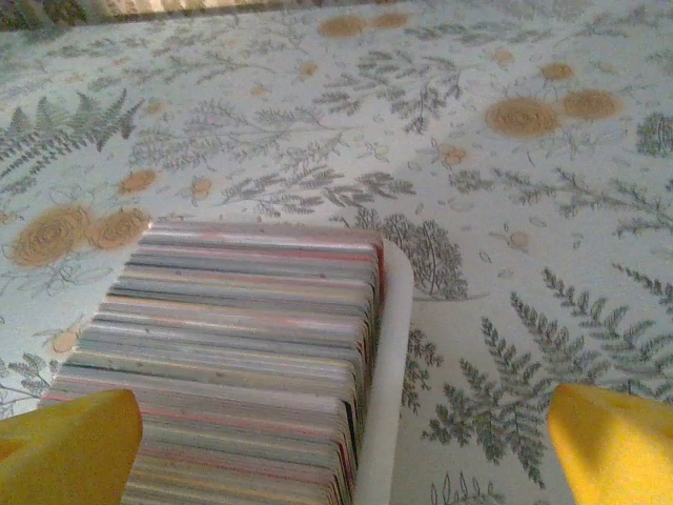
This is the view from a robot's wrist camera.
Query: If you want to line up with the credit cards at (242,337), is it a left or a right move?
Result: Left
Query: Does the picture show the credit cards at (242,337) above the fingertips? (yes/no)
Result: Yes
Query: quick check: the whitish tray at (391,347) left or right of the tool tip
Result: Right
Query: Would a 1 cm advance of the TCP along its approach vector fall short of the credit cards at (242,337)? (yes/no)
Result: Yes
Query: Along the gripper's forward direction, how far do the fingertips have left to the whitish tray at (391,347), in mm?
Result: 28 mm
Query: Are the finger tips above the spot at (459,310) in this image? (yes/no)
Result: No
